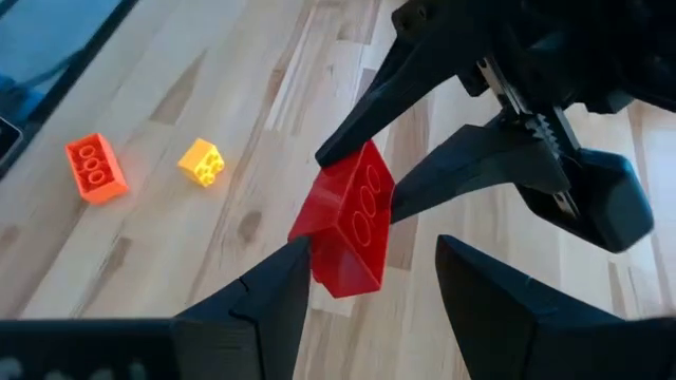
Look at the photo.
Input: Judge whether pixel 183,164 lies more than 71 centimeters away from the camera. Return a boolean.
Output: False
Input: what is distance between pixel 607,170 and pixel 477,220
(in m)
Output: 0.181
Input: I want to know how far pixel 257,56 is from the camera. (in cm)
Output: 41.2
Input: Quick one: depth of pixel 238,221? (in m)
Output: 0.319
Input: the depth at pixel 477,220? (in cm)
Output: 33.0
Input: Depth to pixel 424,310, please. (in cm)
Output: 29.2
